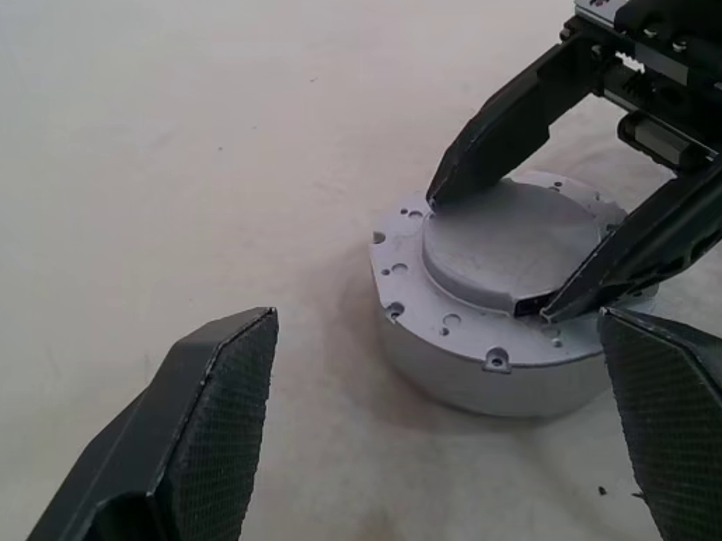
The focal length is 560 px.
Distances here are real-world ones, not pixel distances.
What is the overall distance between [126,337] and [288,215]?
0.247 ft

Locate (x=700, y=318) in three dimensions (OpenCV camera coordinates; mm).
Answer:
(109, 16, 170)

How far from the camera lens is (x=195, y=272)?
200mm

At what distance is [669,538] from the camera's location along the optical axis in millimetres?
75

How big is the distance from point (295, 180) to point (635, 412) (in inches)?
7.03

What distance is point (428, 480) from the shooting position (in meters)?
0.136

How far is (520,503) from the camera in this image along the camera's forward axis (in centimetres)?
13.0

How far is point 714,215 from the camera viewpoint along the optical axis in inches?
4.98

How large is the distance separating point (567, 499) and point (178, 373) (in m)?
0.102

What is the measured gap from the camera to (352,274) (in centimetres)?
19.4

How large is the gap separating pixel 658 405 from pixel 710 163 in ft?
0.276

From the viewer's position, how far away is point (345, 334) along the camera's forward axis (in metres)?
0.175

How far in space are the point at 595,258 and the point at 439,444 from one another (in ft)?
0.204

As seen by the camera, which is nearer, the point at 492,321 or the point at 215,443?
the point at 215,443

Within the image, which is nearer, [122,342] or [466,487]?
[466,487]

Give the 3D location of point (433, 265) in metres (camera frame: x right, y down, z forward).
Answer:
(0.020, -0.001, 0.153)

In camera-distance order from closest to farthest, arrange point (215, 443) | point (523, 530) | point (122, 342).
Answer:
1. point (215, 443)
2. point (523, 530)
3. point (122, 342)

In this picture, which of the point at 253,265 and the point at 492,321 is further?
the point at 253,265

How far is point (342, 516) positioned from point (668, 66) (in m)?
0.144

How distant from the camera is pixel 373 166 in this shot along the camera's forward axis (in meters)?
0.243

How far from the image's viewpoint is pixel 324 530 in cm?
12.8

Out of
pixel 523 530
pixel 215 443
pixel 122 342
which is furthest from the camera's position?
pixel 122 342

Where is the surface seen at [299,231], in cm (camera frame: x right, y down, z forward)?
(-2.3, -1.5, 21.2)
